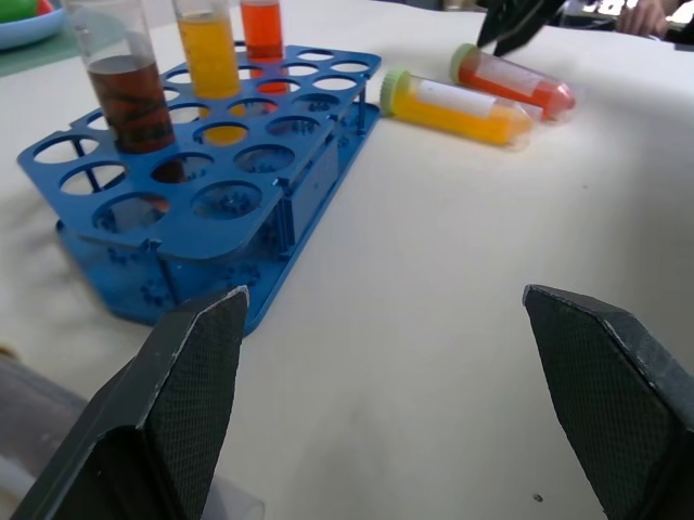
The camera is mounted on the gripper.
Give your best guess for how wide the yellow test tube seen at (459, 111) is. Tell me briefly.
Around 3.1cm across.
Actual length of the yellow test tube seen at (459, 111), please. Answer in a sentence.
I make the yellow test tube seen at (459, 111) about 11.2cm.
